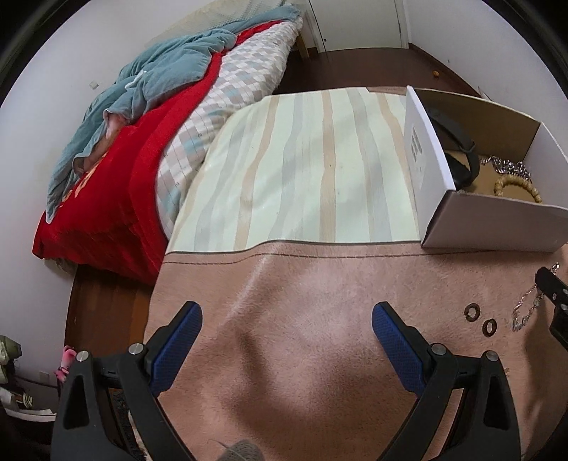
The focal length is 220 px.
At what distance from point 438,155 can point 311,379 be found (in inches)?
6.38

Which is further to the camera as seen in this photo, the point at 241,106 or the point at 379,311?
the point at 241,106

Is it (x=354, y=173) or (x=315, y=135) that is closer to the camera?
(x=354, y=173)

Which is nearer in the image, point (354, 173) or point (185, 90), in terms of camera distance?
point (354, 173)

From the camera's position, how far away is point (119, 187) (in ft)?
0.830

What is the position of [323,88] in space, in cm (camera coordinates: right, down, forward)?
(23.4, -94.3, 109.8)

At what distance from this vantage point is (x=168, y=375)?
0.065 meters

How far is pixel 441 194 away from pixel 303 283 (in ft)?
0.366

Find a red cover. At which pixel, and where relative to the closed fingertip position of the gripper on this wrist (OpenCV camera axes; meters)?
(106, 198), offset (-0.302, -0.106, 0.139)

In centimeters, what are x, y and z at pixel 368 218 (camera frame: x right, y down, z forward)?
(6.6, -1.8, 16.6)

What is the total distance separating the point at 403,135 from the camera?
0.191m

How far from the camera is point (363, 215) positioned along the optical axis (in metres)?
0.169

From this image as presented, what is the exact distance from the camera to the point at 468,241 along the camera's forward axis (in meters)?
0.117

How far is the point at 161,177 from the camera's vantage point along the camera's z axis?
0.810ft

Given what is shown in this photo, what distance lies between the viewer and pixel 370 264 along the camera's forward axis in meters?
0.151

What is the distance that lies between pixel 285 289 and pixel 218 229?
0.094 m

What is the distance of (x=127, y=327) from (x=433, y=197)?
3.664ft

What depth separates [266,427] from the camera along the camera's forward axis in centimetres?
11.6
